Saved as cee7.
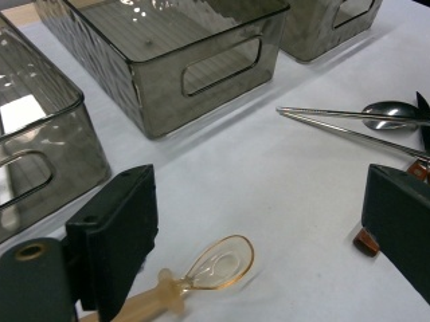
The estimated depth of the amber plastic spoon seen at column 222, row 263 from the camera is 18.9 centimetres.
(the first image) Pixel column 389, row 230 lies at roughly 8.2 centimetres from the camera.
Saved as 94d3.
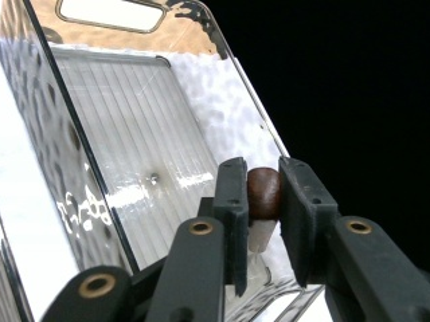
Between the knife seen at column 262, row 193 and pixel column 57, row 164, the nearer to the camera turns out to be the knife seen at column 262, row 193.
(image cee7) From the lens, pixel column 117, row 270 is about 7.2 centimetres away.
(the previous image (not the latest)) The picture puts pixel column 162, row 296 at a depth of 17.1 centimetres.
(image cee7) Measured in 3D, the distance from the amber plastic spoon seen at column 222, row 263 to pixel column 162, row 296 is 4.1 centimetres.
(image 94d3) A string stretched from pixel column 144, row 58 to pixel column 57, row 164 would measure 16.3 centimetres.
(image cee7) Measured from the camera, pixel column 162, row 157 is 24.1 centimetres away.
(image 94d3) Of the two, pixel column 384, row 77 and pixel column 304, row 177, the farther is pixel column 384, row 77.
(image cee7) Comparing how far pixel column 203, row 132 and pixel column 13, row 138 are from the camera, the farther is pixel column 203, row 132.
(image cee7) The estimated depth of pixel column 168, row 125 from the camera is 24.7 centimetres.
